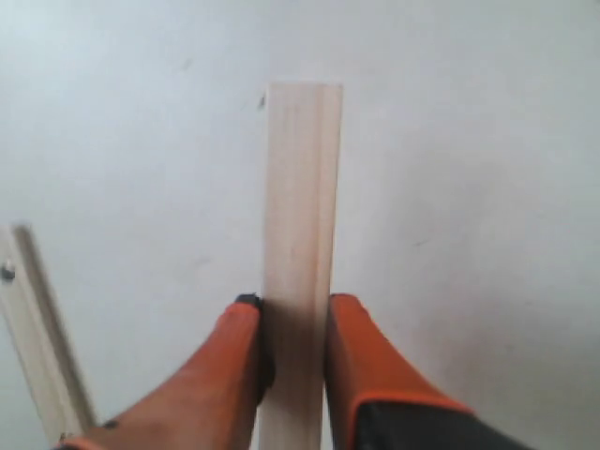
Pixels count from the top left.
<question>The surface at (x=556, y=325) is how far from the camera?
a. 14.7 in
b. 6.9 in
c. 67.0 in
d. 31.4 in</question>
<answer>b.</answer>
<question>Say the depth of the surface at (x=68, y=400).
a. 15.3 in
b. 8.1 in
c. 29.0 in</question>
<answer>b.</answer>
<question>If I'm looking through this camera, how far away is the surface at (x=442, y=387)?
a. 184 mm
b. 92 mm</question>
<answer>a.</answer>
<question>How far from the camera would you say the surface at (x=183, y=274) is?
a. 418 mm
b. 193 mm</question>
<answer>b.</answer>
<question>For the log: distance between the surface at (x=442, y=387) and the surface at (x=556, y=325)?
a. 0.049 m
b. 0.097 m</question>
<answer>a.</answer>
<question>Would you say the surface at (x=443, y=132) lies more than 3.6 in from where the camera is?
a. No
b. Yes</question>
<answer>b.</answer>
